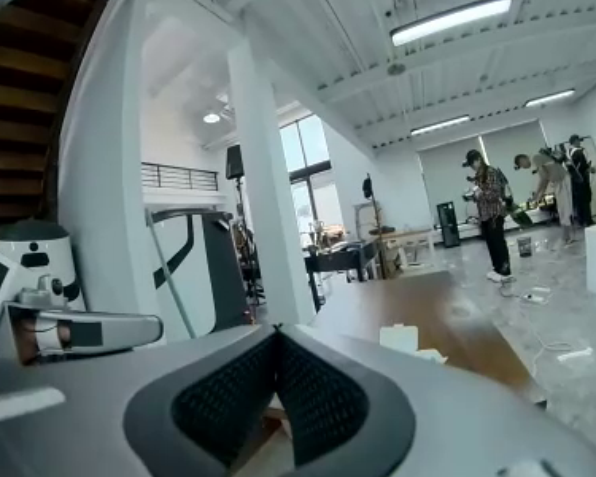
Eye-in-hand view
| range to pixel (x=340, y=8) (meters) | 1.6 |
| measured depth of pixel (x=358, y=77) (meters) | 2.6 |
| distance camera to pixel (x=247, y=158) (meters) | 1.6 |
| camera range to pixel (x=460, y=337) (meters) | 0.6 |
| pixel (x=383, y=88) camera range (meters) | 3.1 |
| distance camera to pixel (x=488, y=320) (meters) | 0.6 |
